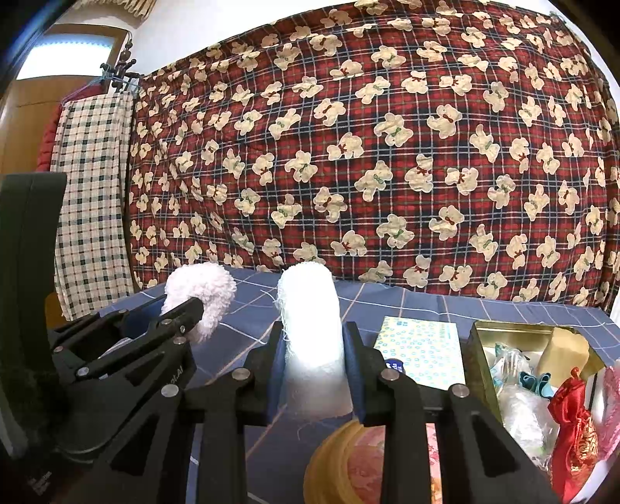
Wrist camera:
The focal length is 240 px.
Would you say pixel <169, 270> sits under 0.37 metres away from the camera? No.
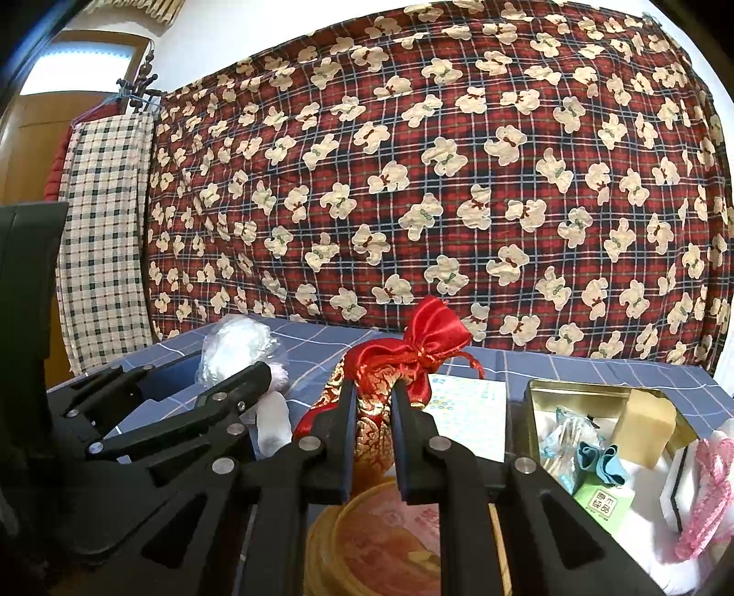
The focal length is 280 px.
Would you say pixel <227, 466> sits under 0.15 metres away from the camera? Yes.
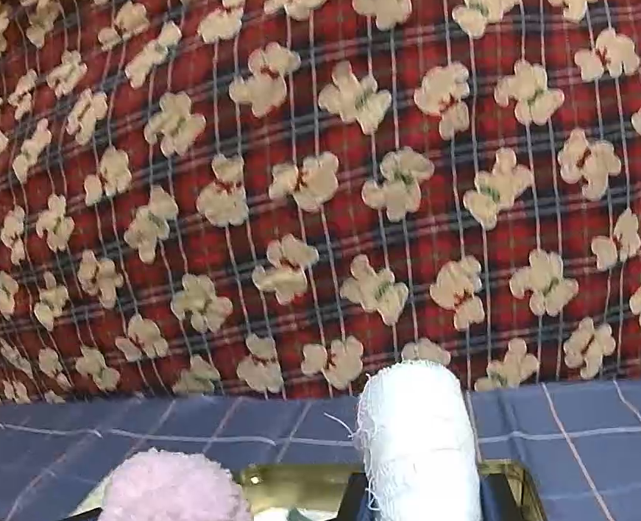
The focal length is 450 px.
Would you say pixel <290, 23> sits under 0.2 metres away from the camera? No.
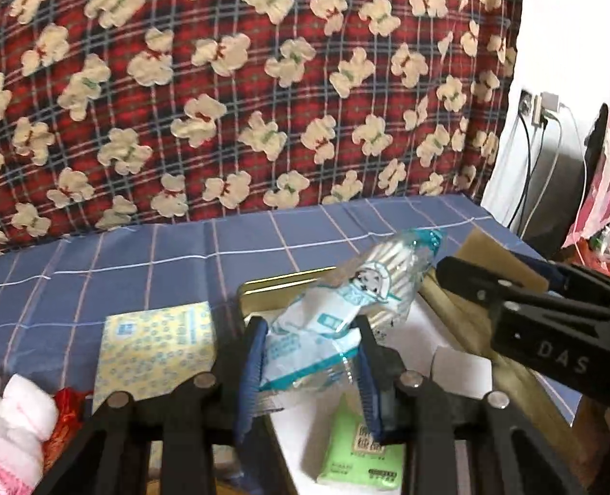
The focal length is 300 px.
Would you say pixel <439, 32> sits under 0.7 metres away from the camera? Yes.
